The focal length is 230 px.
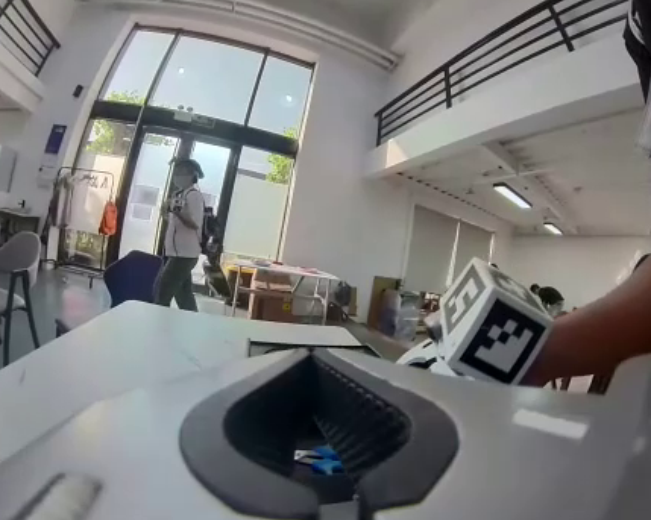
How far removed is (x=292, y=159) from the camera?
3516 mm

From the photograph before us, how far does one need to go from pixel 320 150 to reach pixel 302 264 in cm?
189.9

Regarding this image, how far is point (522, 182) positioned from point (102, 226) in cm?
607.7

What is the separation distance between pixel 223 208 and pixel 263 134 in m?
1.353

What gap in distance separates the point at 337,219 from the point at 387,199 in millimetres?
1128

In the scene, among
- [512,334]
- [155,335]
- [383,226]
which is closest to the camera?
[512,334]

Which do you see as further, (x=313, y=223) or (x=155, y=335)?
(x=313, y=223)

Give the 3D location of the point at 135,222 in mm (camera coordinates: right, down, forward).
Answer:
(-2733, -505, 2687)

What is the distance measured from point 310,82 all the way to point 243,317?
4.074 meters

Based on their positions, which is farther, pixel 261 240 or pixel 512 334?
pixel 261 240

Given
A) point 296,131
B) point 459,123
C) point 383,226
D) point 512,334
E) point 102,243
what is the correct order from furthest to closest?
point 383,226
point 296,131
point 102,243
point 459,123
point 512,334

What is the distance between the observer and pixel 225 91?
293.7cm

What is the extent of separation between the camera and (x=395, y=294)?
12.432ft

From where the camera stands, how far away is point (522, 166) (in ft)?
7.890

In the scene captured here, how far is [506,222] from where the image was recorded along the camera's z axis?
18.393ft

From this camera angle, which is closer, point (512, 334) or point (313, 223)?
point (512, 334)

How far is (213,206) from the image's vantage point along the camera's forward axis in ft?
10.290

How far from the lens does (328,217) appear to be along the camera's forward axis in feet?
12.152

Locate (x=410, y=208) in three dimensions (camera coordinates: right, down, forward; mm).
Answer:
(1701, -1011, 4370)

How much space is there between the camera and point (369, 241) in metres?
4.068

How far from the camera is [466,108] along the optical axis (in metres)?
1.884

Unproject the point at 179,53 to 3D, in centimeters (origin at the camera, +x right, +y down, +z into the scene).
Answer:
(-240.0, -339.9, 251.3)

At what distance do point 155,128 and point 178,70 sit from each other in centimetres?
111.3
